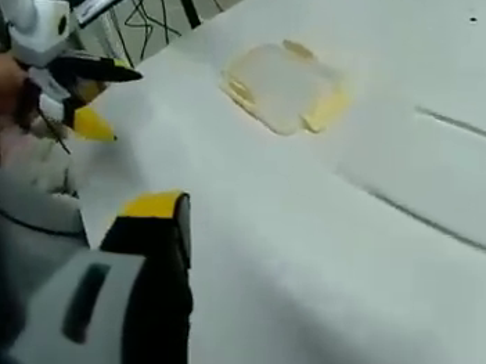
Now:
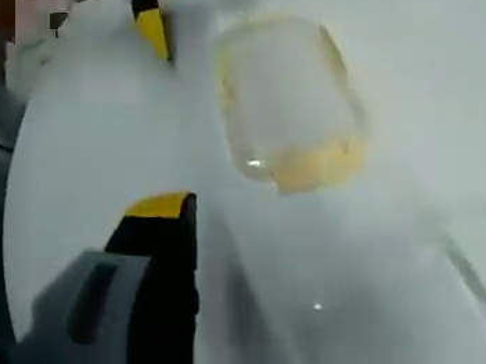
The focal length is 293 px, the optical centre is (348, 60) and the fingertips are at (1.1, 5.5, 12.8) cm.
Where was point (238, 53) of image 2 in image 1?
[243, 80]
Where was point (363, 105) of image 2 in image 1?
[339, 70]
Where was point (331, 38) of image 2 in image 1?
[294, 45]
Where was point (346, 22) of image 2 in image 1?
[298, 34]
